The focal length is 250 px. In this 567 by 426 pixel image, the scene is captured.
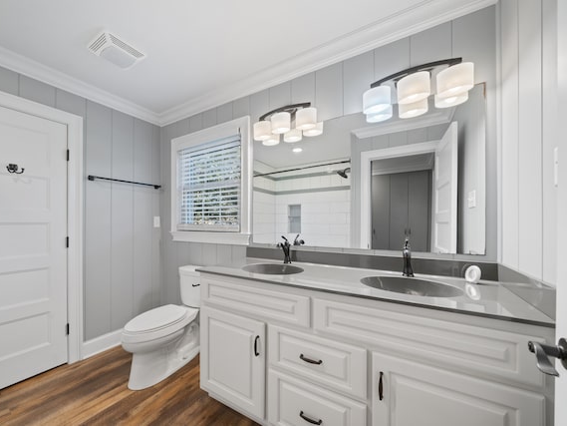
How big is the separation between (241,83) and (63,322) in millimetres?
2472

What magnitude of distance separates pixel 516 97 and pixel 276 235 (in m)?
1.56

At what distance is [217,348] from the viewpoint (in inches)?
60.5

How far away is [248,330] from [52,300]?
1.75 metres

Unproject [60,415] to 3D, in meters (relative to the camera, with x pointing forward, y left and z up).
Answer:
(1.50, 1.35, -1.22)

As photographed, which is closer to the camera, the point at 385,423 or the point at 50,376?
the point at 385,423

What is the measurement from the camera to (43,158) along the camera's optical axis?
1.93 metres

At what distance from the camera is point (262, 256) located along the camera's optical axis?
6.79 ft

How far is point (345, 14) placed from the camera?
147 centimetres

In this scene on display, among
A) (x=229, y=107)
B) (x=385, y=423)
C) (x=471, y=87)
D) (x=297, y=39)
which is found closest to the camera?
(x=385, y=423)

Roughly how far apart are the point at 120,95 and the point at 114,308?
6.58ft

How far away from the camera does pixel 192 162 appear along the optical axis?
8.52 feet

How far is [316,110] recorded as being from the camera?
6.06 ft

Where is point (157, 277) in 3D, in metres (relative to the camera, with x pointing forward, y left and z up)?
(2.74, 1.39, -0.72)

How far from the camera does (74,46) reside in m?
1.69

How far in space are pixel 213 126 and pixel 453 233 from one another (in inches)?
82.9

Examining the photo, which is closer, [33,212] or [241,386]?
[241,386]

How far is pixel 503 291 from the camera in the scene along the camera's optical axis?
1099 mm

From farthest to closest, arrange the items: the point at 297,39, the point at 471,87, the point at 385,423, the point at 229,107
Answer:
the point at 229,107
the point at 297,39
the point at 471,87
the point at 385,423

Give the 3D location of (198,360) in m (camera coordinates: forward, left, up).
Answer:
(2.12, 0.72, -1.26)

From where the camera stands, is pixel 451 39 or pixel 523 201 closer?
pixel 523 201

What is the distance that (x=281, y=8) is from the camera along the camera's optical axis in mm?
1417

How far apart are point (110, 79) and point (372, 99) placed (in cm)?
210
